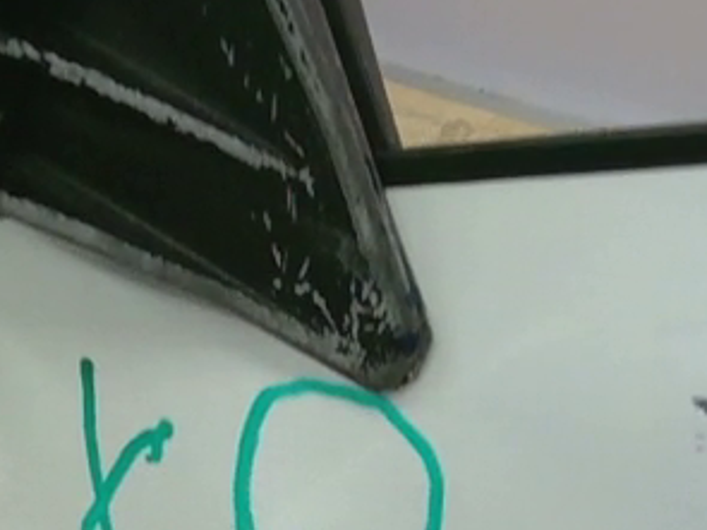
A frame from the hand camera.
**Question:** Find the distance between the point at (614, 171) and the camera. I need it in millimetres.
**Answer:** Somewhere near 153 mm.

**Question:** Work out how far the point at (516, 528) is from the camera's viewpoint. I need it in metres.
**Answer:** About 0.163 m from the camera.

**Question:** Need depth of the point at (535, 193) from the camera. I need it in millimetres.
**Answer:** Roughly 157 mm.

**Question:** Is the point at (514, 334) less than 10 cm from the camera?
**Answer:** no

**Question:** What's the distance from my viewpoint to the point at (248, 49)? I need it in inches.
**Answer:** Maybe 5.9 in.

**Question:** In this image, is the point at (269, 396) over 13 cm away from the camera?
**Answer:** yes

